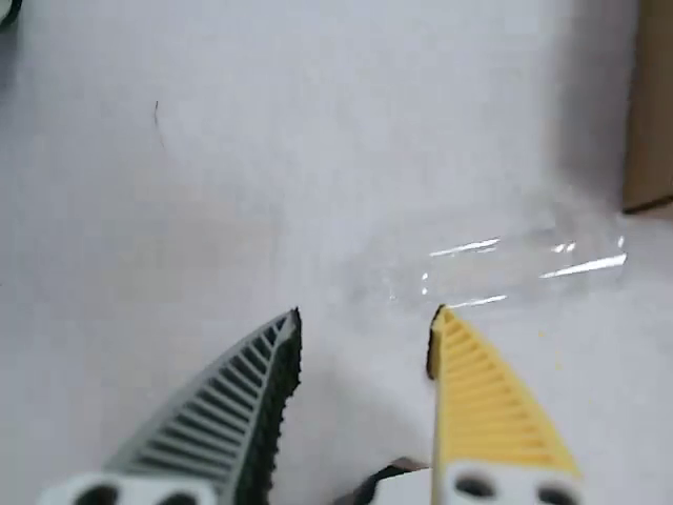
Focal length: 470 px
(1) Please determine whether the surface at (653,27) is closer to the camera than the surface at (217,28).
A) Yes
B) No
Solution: A
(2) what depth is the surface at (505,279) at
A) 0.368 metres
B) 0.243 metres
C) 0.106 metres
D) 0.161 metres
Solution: B
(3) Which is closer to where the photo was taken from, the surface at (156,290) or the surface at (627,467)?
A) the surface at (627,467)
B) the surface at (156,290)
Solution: A
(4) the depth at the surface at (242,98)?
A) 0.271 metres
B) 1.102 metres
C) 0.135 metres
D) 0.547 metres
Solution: A
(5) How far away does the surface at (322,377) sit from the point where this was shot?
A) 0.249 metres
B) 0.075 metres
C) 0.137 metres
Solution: A
